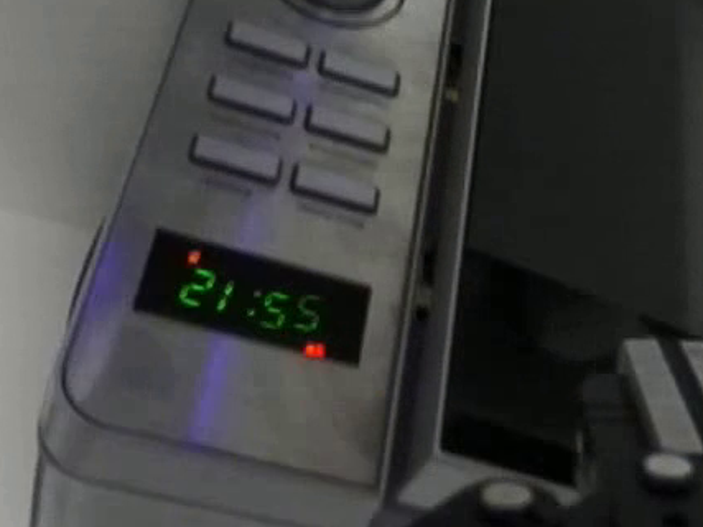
Operator: The display at (211, 287): how long?
Robot: about 54 millimeters
Operator: How far back from the lens is the wide rectangular button at (211, 152)?
Robot: about 289 millimeters
